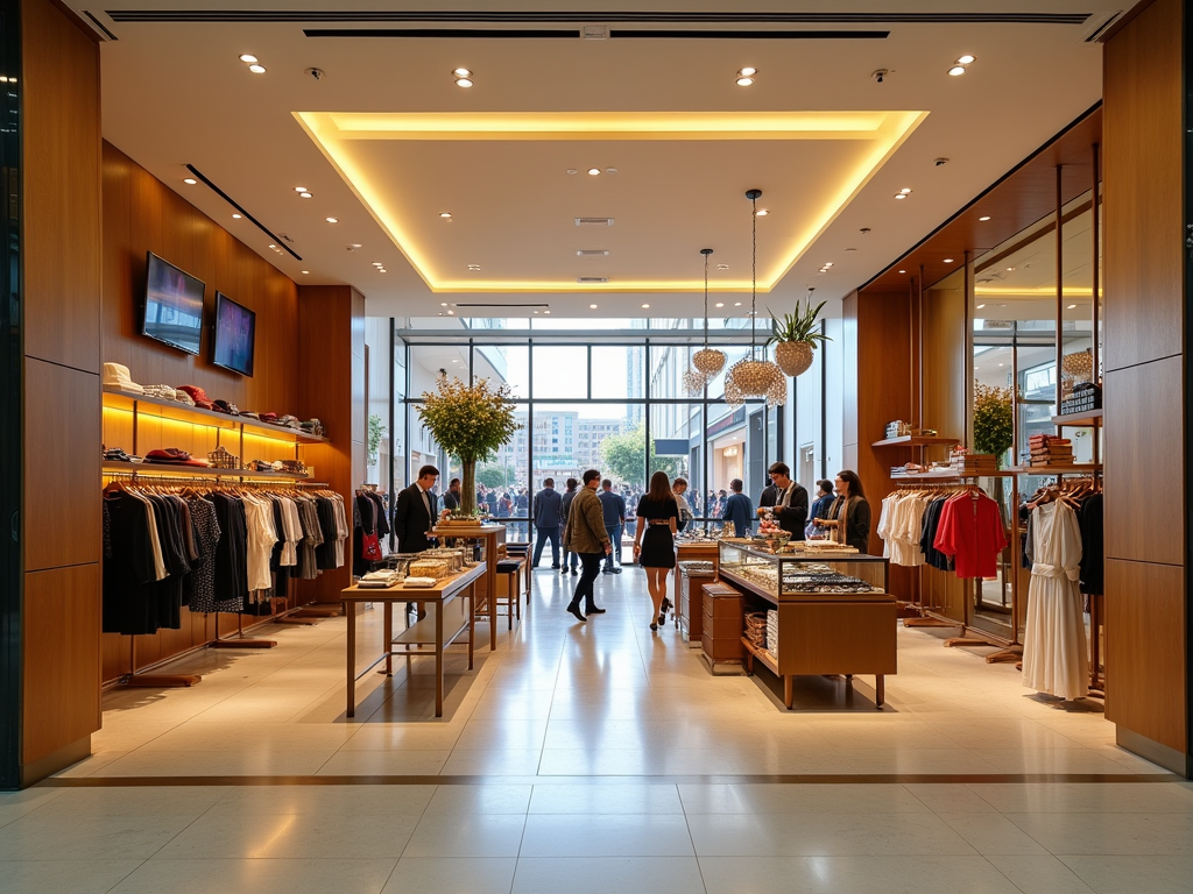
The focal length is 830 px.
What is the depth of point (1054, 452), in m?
6.066
